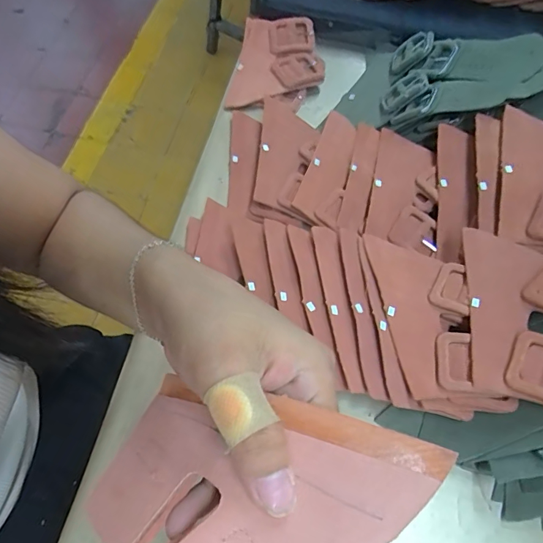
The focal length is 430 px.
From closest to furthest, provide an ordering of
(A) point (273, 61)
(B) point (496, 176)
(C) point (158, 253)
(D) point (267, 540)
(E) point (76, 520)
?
1. (D) point (267, 540)
2. (C) point (158, 253)
3. (E) point (76, 520)
4. (B) point (496, 176)
5. (A) point (273, 61)

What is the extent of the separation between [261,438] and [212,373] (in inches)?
1.19

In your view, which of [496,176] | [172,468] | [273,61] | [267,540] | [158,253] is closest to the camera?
[267,540]

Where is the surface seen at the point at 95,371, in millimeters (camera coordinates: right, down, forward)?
(-177, 102, 422)

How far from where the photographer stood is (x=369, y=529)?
0.483ft

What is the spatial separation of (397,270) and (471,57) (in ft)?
0.918

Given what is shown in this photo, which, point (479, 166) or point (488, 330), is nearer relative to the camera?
point (488, 330)

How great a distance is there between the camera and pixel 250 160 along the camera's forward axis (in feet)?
1.519

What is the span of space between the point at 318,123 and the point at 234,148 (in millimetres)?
95

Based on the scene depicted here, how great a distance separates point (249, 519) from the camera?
0.503 feet

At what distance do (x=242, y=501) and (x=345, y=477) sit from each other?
41 mm

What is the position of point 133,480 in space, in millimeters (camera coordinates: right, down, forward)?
(-62, 94, 182)

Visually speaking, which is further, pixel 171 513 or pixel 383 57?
pixel 383 57

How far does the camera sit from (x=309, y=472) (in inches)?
6.18

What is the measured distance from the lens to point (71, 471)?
366 millimetres

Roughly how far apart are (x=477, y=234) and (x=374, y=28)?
32.4 centimetres

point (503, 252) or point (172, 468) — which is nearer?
point (172, 468)

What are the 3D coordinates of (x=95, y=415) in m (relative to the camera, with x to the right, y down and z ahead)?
(-0.171, 0.141, 0.402)

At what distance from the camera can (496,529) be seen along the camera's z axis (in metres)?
0.291

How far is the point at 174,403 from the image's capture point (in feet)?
0.658

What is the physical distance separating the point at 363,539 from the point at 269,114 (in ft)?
1.452

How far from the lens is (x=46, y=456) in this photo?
0.366 m

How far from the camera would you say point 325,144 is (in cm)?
46.8
